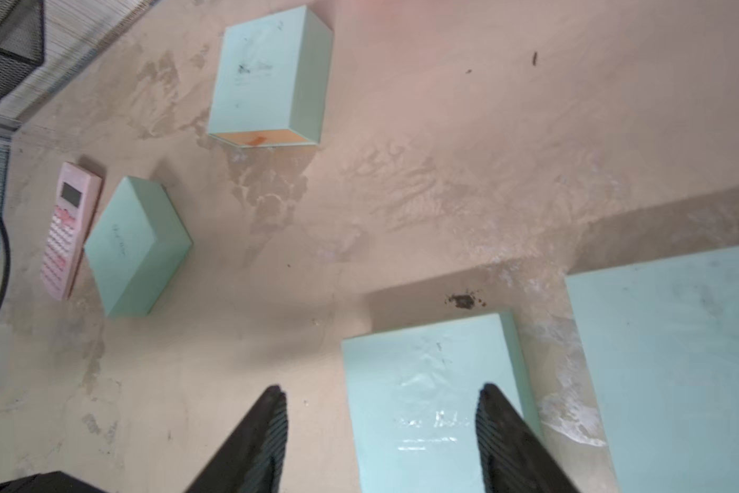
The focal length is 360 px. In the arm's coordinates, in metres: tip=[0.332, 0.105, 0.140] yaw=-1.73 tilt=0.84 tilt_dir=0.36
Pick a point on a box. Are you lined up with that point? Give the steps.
Box: at (267, 106)
Going straight down, the gripper lands at: (474, 363)
Error right in the image ≈ -0.147 m
Error up in the image ≈ 0.162 m
Image right, in the arm's axes = (cos(yaw), sin(yaw)) = (cos(-1.73), sin(-1.73)) = (-0.159, -0.987)
Image up, in the arm's axes = (-sin(yaw), cos(yaw)) = (0.987, -0.159)
Move = error right × image right + error up × image up = -0.147 × (-0.159, -0.987) + 0.162 × (0.987, -0.159) = (0.183, 0.119) m
Target = tip + move = (0.332, 0.105) + (0.183, 0.119) = (0.515, 0.224) m
Length of the move = √(0.183² + 0.119²) = 0.218 m
Lined up (within 0.02 m)? 0.218 ≥ 0.02, so no
